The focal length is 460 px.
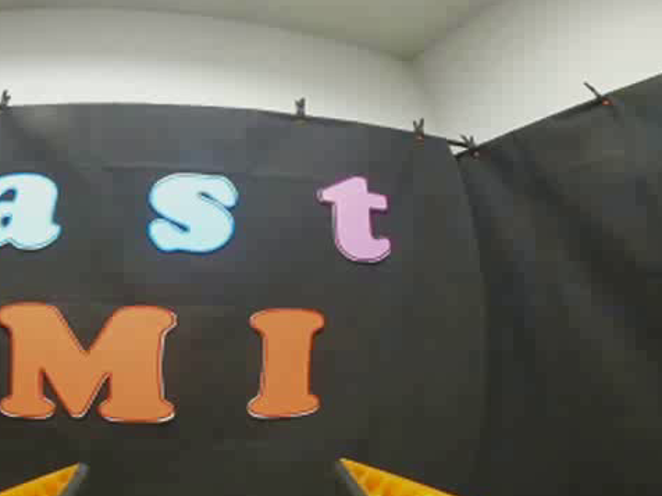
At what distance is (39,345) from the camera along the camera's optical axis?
0.73m

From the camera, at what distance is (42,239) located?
791 mm

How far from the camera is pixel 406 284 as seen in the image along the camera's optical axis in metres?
1.13

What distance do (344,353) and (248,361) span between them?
8.91 inches

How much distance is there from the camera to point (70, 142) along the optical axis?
874 millimetres

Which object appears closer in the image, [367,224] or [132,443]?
[132,443]

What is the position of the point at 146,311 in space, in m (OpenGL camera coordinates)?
(-0.365, -0.143, -0.845)

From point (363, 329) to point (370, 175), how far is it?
45.2 cm

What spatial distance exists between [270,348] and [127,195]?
486 mm

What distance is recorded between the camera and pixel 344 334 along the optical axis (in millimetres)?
1019

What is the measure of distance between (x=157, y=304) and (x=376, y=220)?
0.58 meters

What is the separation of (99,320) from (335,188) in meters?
0.65

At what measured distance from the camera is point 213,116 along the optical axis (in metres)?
1.04

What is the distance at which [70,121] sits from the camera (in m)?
0.89

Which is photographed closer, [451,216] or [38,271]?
[38,271]

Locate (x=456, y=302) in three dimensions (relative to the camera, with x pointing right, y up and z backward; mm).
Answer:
(344, -154, -1193)

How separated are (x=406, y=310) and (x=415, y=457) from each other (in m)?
0.43

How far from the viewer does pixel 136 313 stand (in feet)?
2.74

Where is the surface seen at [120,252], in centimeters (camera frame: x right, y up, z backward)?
(-42.4, -0.1, -85.6)

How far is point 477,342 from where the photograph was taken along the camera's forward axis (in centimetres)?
119.2
